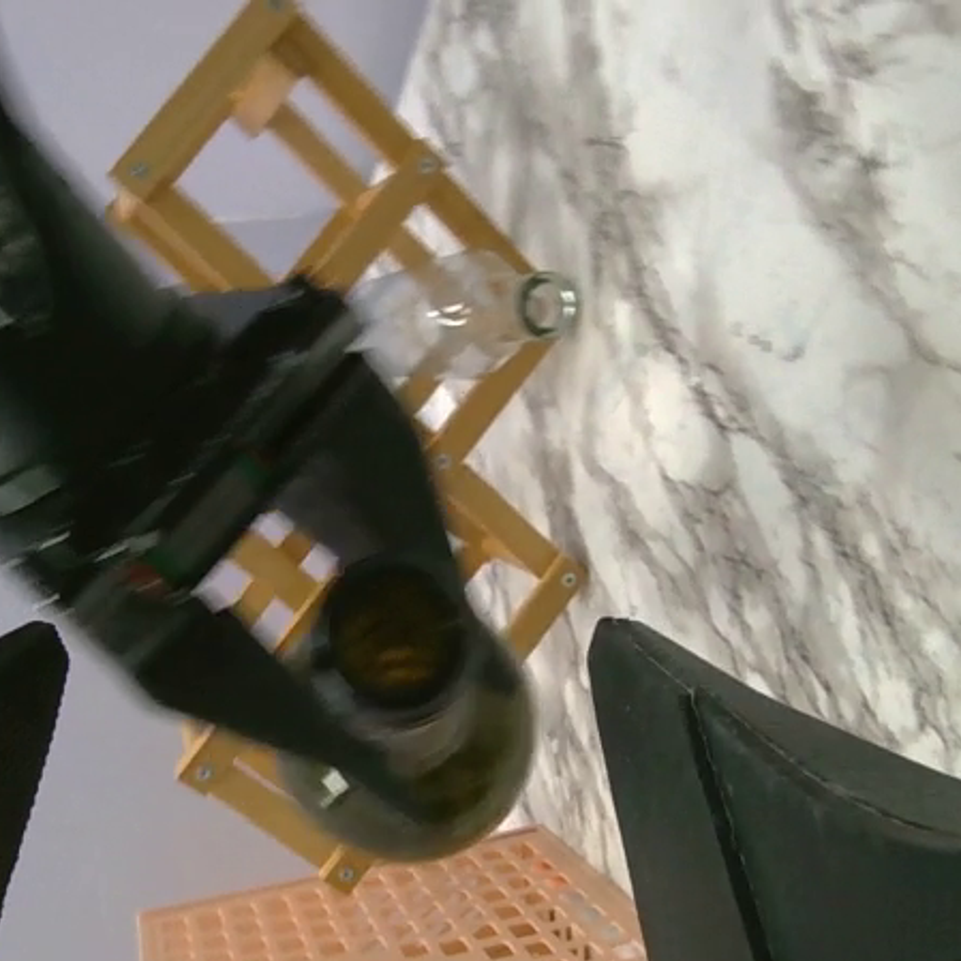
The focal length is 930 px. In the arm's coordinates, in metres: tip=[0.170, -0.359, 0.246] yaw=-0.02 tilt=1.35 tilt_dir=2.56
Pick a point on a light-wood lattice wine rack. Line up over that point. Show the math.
Light-wood lattice wine rack: at (270, 54)
Where the gripper would land: right of the picture
Gap right in the picture ~ -0.364 m
Gap up in the picture ~ 0.141 m
Picture right, in the arm's axes = (cos(yaw), sin(yaw)) = (cos(-0.02), sin(-0.02)) = (1.000, -0.020)
Picture up, in the arm's axes = (-sin(yaw), cos(yaw)) = (0.020, 1.000)
Move = gap right * picture right + gap up * picture up = -0.364 * (1.000, -0.020) + 0.141 * (0.020, 1.000) = (-0.361, 0.148) m
Goal = tip + move = (0.170, -0.359) + (-0.361, 0.148) = (-0.191, -0.211) m
Length of the move = sqrt((-0.361)**2 + 0.148**2) = 0.390 m
Lined up before the move (within 0.02 m)? 0.390 >= 0.02, so no
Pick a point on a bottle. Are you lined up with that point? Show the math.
Bottle: at (452, 311)
Where the gripper would land: right of the picture
Gap right in the picture ~ -0.350 m
Gap up in the picture ~ 0.016 m
Picture right, in the arm's axes = (cos(yaw), sin(yaw)) = (cos(-0.02), sin(-0.02)) = (1.000, -0.020)
Picture up, in the arm's axes = (-sin(yaw), cos(yaw)) = (0.020, 1.000)
Move = gap right * picture right + gap up * picture up = -0.350 * (1.000, -0.020) + 0.016 * (0.020, 1.000) = (-0.350, 0.023) m
Goal = tip + move = (0.170, -0.359) + (-0.350, 0.023) = (-0.180, -0.336) m
Length of the move = sqrt((-0.350)**2 + 0.023**2) = 0.351 m
Lined up (within 0.02 m)? 0.351 >= 0.02, so no
